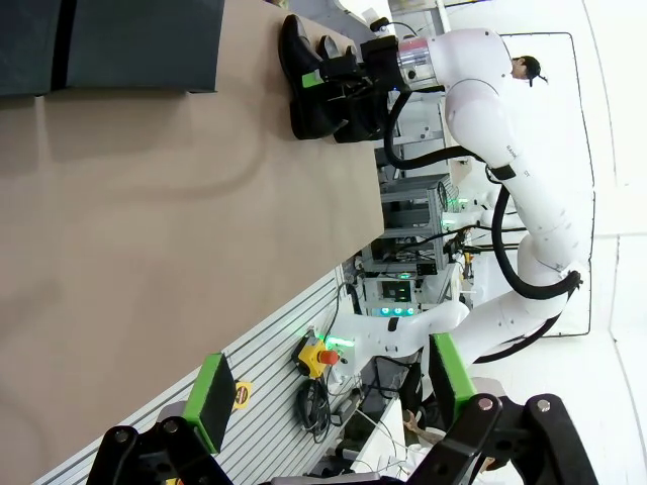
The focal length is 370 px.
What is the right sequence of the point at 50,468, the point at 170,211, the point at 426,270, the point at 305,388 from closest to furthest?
the point at 50,468, the point at 170,211, the point at 305,388, the point at 426,270

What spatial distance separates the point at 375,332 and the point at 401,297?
6.827 feet

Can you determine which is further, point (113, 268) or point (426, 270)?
point (426, 270)

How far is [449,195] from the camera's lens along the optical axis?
108.49 inches

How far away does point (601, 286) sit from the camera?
3161mm

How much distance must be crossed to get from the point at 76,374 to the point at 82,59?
32.8 cm

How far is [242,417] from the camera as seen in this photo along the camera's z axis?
74.6 centimetres

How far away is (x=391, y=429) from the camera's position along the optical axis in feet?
4.007

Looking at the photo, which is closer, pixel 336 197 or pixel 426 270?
pixel 336 197

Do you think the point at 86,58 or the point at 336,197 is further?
the point at 336,197

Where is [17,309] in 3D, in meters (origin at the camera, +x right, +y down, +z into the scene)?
(-0.303, 0.061, 0.271)

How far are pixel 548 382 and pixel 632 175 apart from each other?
2.244 meters

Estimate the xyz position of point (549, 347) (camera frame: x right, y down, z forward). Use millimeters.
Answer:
(2470, 1079, 3398)

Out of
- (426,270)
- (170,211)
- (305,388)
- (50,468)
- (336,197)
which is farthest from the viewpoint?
(426,270)

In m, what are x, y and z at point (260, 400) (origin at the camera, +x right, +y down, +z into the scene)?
(-0.147, 0.356, 0.804)

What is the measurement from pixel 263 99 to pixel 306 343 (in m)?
0.608

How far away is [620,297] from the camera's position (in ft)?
10.048

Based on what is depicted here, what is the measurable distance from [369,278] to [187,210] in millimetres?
2682

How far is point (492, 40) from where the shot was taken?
0.468m

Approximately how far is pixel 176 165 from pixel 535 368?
3778 millimetres

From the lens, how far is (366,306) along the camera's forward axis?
315.9 cm

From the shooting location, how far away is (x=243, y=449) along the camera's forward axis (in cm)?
74.0

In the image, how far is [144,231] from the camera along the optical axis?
41.7 cm
